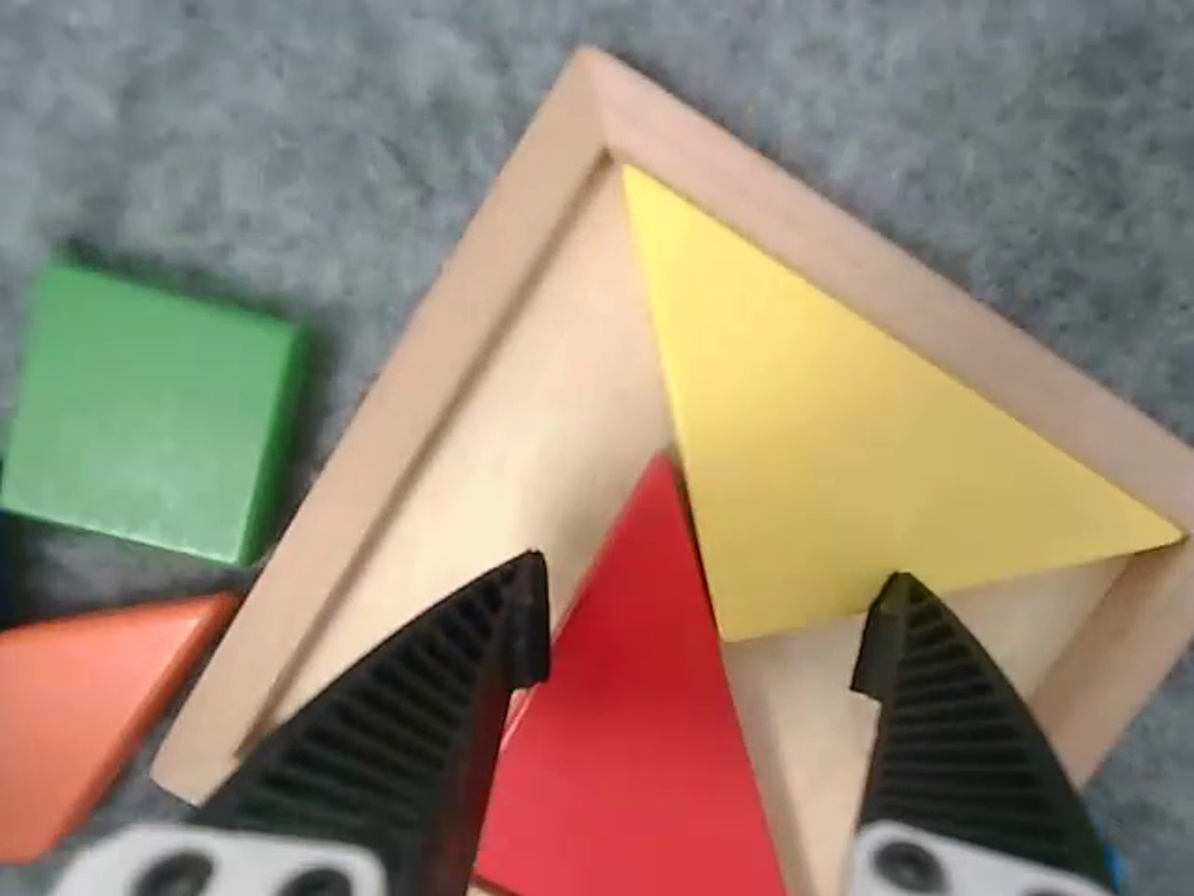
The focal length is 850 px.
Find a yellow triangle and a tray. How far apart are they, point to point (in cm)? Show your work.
Yellow triangle: pixel (821, 439), depth ≈ 12.1 cm
Tray: pixel (420, 439), depth ≈ 12.3 cm
Offset across the image ≈ 5.8 cm
Depth offset = 12.3 - 12.1 = 0.2 cm
Distance = √(offset across the image² + depth offset²) = √(5.8² + 0.2²) = 5.8 cm
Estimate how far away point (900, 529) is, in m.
0.12
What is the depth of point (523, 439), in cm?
12.7
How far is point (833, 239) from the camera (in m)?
0.12
